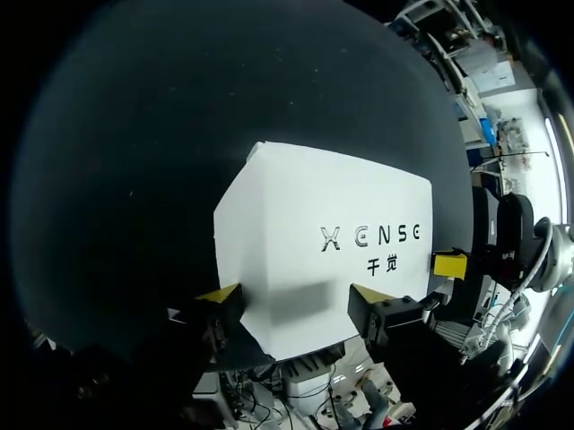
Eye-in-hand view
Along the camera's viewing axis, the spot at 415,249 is 16.5 cm out.
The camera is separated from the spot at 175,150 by 11.7 cm.
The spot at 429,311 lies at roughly 108.5 cm from the camera.
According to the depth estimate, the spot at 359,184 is 13.1 cm from the camera.
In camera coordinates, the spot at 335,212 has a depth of 12.3 cm.
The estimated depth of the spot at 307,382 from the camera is 66.4 cm.
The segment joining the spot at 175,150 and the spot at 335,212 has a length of 12.9 cm.
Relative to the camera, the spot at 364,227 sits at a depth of 13.4 cm.
